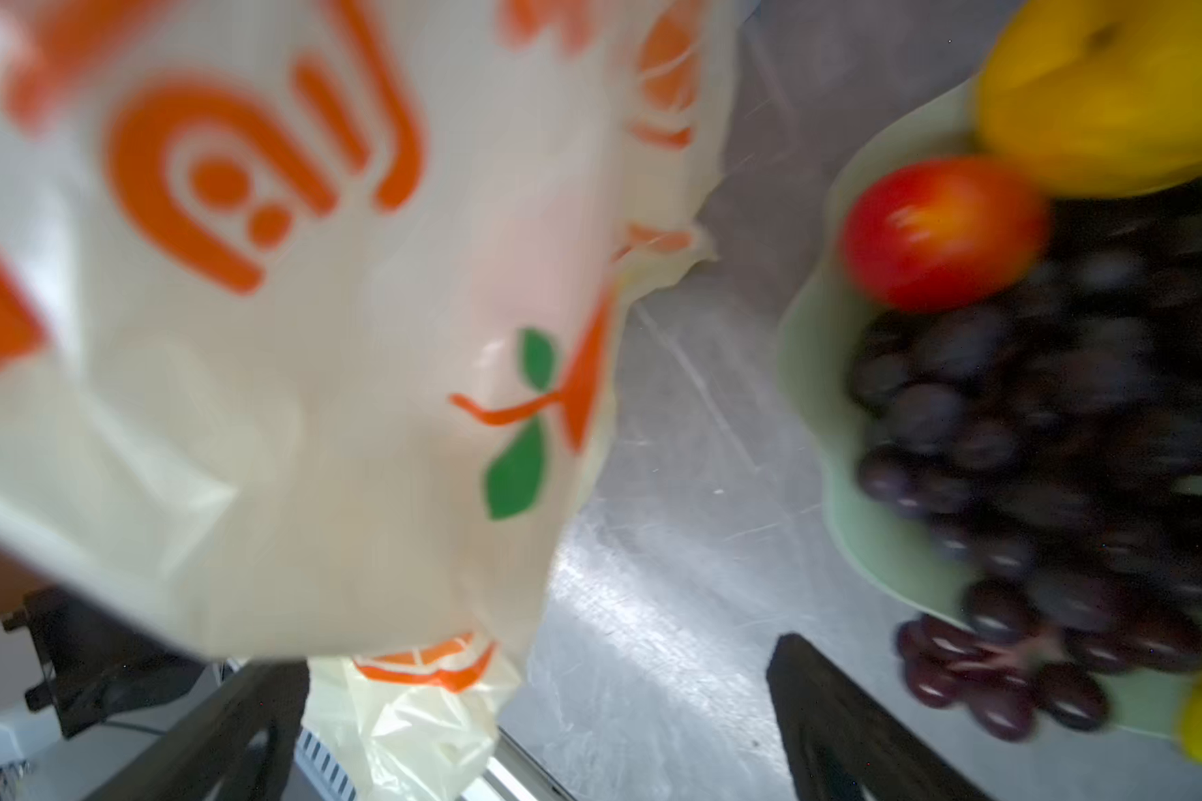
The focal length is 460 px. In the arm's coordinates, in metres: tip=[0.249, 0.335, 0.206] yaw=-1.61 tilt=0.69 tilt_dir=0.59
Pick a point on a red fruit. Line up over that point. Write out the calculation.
Red fruit: pixel (948, 231)
Where the gripper would land: (682, 514)
Offset right in the image: about 0.096 m
Offset up in the image: about 0.100 m
Image right, in the arm's axes = (cos(yaw), sin(yaw)) = (cos(-1.61), sin(-1.61)) = (-0.039, -0.999)
Image up, in the arm's axes = (-sin(yaw), cos(yaw)) = (0.999, -0.039)
Move = offset right * image right + offset up * image up = 0.096 * (-0.039, -0.999) + 0.100 * (0.999, -0.039) = (0.096, -0.100) m
Goal = tip + move = (0.249, 0.335) + (0.096, -0.100) = (0.345, 0.235) m
Length of the move = sqrt(0.096^2 + (-0.100)^2) = 0.139 m
Lined up before moving (within 0.02 m)? 0.139 >= 0.02, so no
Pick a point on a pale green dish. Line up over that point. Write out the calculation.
Pale green dish: pixel (883, 547)
Where the gripper would land: (682, 514)
Offset right in the image: about 0.084 m
Offset up in the image: about 0.002 m
Image right, in the arm's axes = (cos(yaw), sin(yaw)) = (cos(-1.61), sin(-1.61)) = (-0.039, -0.999)
Image up, in the arm's axes = (-sin(yaw), cos(yaw)) = (0.999, -0.039)
Move = offset right * image right + offset up * image up = 0.084 * (-0.039, -0.999) + 0.002 * (0.999, -0.039) = (-0.001, -0.084) m
Goal = tip + move = (0.249, 0.335) + (-0.001, -0.084) = (0.248, 0.251) m
Length of the move = sqrt((-0.001)^2 + (-0.084)^2) = 0.084 m
Lined up before moving (within 0.02 m)? 0.084 >= 0.02, so no
